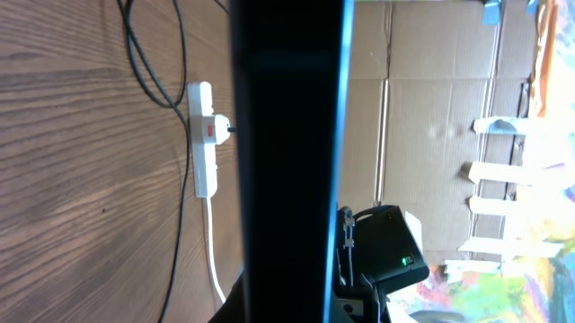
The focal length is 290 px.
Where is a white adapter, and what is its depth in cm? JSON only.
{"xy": [208, 125], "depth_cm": 48.8}
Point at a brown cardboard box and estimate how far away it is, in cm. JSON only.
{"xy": [460, 67], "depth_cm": 83.2}
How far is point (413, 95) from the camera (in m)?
0.859
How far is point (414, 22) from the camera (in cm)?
81.6
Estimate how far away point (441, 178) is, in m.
0.910
